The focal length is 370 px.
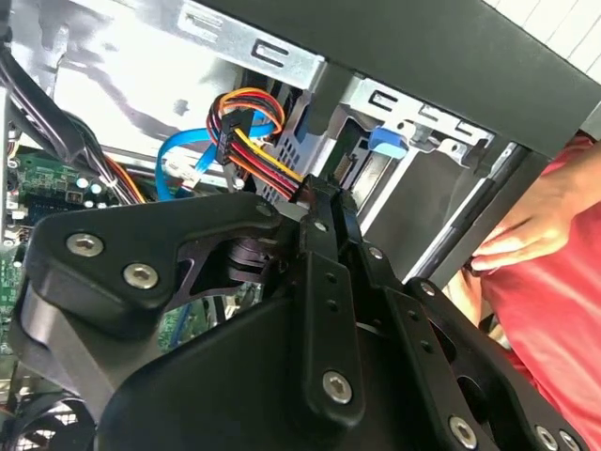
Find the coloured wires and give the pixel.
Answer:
[267,159]

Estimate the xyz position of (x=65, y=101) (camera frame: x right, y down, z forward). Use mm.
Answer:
(-166, -86, 261)

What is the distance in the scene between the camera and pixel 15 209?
0.263 meters

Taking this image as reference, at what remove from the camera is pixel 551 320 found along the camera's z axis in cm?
61.7

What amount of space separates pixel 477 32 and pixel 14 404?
17.76 inches

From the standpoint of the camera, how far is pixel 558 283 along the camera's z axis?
61.4cm

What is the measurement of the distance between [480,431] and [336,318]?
0.034 m

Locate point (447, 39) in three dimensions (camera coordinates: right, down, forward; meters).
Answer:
(0.052, -0.063, 0.128)

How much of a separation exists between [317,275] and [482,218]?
139mm

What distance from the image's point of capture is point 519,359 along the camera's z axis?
0.699 metres

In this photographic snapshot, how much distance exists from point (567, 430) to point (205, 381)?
82 mm

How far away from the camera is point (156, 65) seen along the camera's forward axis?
0.264 meters

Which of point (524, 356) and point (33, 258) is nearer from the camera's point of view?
point (33, 258)

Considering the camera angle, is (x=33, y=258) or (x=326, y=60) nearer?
(x=33, y=258)

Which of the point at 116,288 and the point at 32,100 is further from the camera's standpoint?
the point at 32,100

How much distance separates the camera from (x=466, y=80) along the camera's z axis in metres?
0.140

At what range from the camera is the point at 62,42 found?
7.46 inches

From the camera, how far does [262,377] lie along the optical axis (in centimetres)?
6.9
